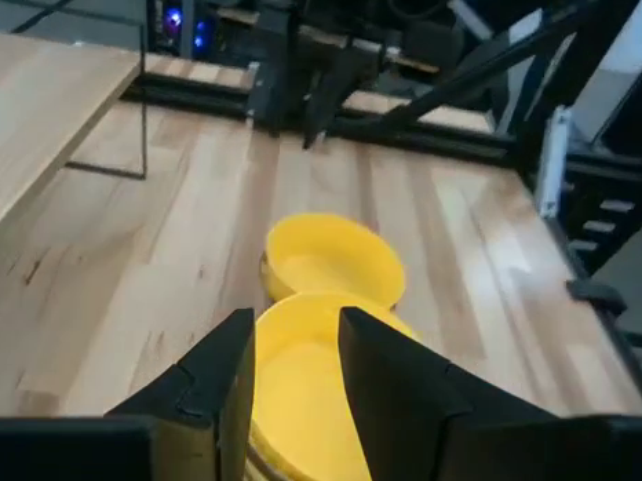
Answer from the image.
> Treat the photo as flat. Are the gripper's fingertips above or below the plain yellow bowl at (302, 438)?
above
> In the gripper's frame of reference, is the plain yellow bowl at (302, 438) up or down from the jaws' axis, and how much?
136 mm down
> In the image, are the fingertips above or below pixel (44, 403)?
above
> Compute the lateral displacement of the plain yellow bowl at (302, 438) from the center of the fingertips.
14 mm to the right
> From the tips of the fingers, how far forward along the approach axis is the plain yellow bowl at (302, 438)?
111 mm
